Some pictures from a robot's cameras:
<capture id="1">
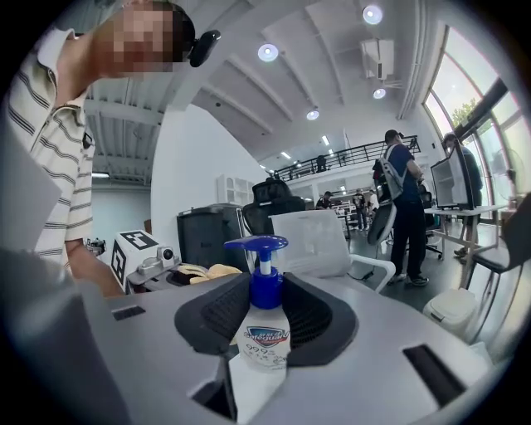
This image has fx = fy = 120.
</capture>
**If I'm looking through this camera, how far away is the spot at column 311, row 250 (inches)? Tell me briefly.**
28.3 inches, roughly.

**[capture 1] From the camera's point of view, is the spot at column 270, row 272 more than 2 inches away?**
Yep

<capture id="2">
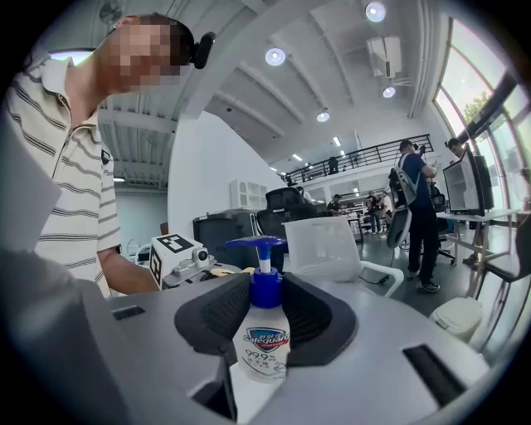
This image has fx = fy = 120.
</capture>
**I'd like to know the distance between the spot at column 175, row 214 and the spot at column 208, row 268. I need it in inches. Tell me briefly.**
About 48.3 inches.

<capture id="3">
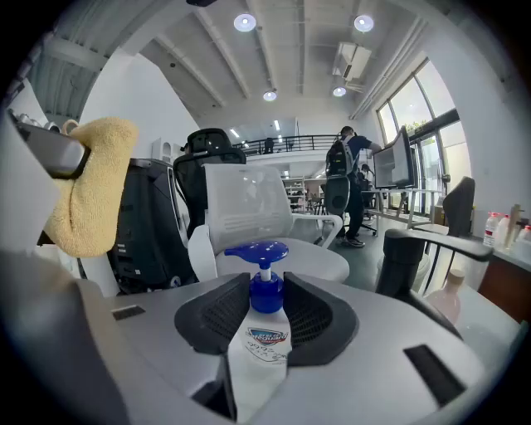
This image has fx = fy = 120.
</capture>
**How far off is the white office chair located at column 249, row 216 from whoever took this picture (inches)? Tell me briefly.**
25.6 inches or so.

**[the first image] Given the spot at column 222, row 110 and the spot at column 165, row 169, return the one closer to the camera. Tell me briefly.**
Closer: the spot at column 165, row 169

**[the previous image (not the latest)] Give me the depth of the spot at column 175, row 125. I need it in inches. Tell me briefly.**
Somewhere near 57.1 inches.

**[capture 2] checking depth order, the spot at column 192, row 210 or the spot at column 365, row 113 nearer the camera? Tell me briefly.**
It's the spot at column 192, row 210.

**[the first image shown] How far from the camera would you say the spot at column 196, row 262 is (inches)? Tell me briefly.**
Around 40.5 inches.

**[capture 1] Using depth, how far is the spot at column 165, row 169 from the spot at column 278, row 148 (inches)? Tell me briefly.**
They're about 238.1 inches apart.

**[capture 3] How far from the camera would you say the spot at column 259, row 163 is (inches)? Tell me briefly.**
That's 219.1 inches.

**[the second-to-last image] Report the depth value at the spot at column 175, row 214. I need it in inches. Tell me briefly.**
43.8 inches.

